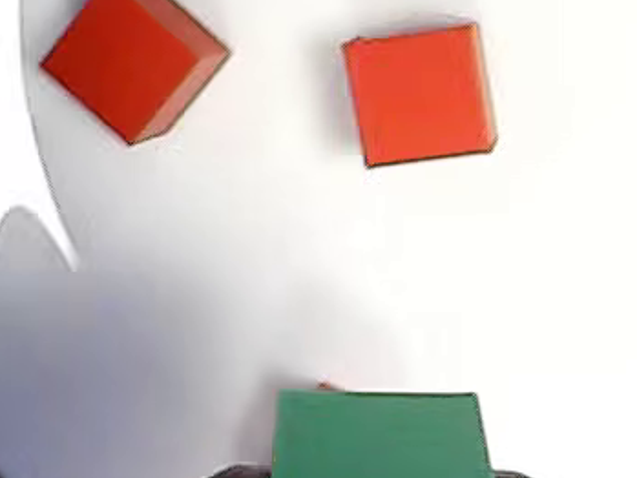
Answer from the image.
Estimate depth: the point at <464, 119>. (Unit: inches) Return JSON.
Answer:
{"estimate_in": 6.5}
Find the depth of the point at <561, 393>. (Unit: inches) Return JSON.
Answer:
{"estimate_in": 7.5}
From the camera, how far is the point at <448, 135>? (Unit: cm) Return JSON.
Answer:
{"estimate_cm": 16.6}
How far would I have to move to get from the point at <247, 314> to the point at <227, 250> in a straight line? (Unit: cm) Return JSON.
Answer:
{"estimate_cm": 1.3}
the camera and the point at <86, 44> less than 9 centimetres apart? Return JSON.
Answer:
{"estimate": false}
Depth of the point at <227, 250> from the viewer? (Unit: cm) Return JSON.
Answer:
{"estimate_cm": 19.9}
